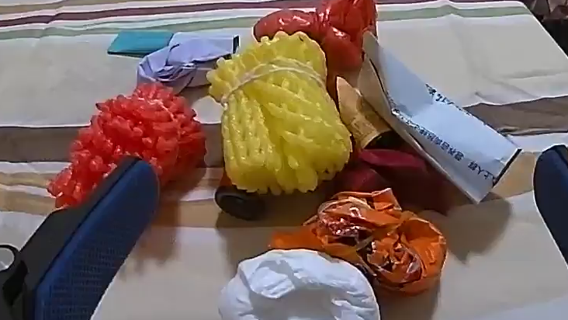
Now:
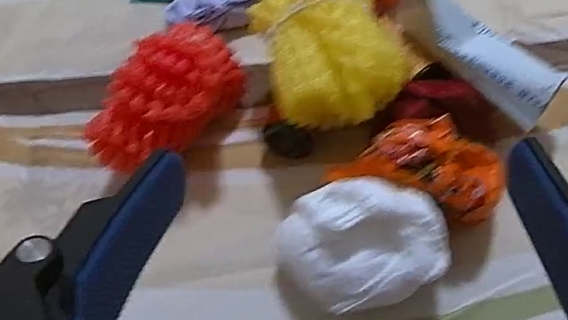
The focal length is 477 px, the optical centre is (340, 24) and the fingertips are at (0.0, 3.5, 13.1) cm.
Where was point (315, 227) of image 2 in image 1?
[250, 293]
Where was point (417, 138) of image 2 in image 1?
[354, 213]
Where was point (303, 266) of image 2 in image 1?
out of view
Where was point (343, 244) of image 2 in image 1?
[276, 311]
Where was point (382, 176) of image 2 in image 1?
[317, 248]
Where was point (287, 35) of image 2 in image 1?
[237, 104]
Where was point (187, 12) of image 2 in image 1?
[156, 69]
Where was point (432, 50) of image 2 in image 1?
[386, 118]
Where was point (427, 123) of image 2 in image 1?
[368, 197]
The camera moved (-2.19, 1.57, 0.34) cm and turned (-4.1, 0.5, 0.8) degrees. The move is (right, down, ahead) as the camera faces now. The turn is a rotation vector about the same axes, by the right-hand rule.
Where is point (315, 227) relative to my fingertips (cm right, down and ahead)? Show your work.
In image 1: (250, 293)
Lens distortion: too large to triangulate
Depth by eye ≈ 14.1 cm
Right of the camera ≈ -0.8 cm
Down from the camera ≈ 6.4 cm
Offset = (right, down, depth) - fingertips = (-0.8, 6.4, 14.1) - (0.0, 3.5, 13.1) = (-0.8, 2.9, 1.0) cm
Between the fingers? no
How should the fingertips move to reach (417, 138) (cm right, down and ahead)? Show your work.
In image 1: (354, 213)
Lens distortion: small
With the camera's turn undone = (354, 213) rotated by (4.1, -0.5, -0.8) degrees = (352, 174)
Shift in x = 352 - 417 = -65 px
Pixels from centre = 352 - 340 = 12 px
Depth = (focal length * move right - pixels from centre * move ahead) / shift = (477 * (-2.19) - 12 * 0.34) / (-65) = (-1044.63 - 4.08) / (-65) = -1048.71 / (-65) = 16.1 cm
Right of the camera = (x - centre x) * depth / focal length = (417 - 340) * 16.1 / 477 = 2.6 cm
Down from the camera = (y - centre y) * depth / focal length = (138 - 24) * 16.1 / 477 = 3.8 cm
Offset = (right, down, depth) - fingertips = (2.6, 3.8, 16.1) - (0.0, 3.5, 13.1) = (2.6, 0.3, 3.0) cm
Between the fingers? no
